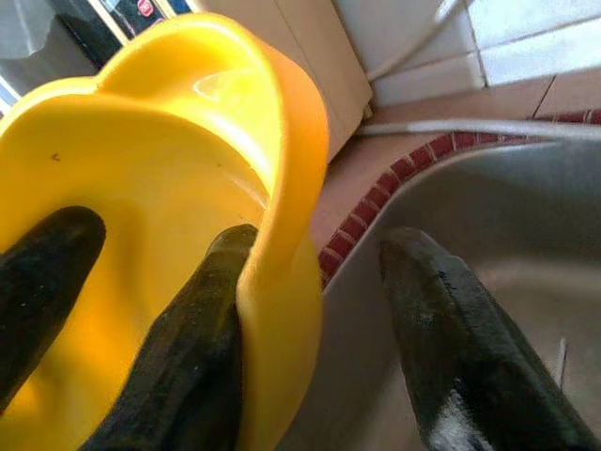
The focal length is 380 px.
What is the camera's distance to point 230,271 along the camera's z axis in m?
0.070

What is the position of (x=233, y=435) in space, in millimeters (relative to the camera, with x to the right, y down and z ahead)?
(-11, 36, 61)

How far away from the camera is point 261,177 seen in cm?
7.8

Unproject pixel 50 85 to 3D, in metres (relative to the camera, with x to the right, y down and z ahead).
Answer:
(-0.058, -0.031, 0.087)

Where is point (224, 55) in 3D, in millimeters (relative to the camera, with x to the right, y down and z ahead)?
(-15, -32, 73)

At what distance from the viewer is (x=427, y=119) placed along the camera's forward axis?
0.360 m

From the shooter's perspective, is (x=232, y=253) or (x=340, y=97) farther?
(x=340, y=97)

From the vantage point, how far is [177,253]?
0.428ft

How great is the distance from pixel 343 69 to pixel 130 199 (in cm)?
32.3

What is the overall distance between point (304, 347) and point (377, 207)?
10.34 inches

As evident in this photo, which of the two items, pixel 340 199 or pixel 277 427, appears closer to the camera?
pixel 277 427

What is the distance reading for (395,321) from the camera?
0.081 meters

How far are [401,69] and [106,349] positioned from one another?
0.375m

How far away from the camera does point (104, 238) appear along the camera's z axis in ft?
0.411

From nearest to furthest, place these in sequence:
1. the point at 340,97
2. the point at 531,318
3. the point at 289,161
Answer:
the point at 289,161, the point at 531,318, the point at 340,97

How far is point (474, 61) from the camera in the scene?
0.341 m

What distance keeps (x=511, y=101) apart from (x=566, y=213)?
4.07 inches

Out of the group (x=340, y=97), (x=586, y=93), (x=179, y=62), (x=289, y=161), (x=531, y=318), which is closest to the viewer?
(x=289, y=161)

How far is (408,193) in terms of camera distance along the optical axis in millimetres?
327

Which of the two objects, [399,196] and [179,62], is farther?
[399,196]

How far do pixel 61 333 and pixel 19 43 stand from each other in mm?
419

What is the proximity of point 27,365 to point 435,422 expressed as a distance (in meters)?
0.097

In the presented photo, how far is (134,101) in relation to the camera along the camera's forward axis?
0.269 feet
